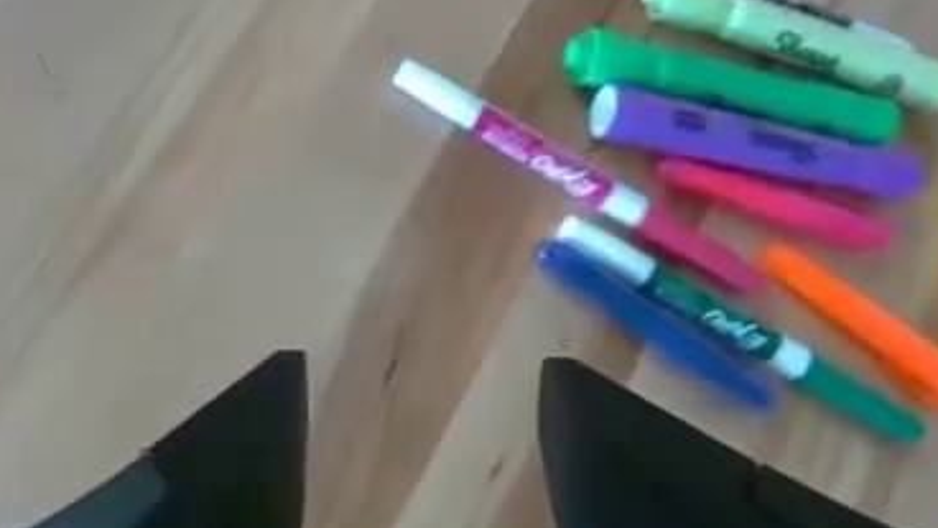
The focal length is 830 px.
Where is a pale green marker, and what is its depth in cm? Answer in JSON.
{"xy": [692, 3], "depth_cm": 28.0}
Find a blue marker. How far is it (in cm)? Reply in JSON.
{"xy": [595, 284], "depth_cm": 25.5}
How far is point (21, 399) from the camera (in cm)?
21.7
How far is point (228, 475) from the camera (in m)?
0.07
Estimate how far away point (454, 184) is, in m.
0.26
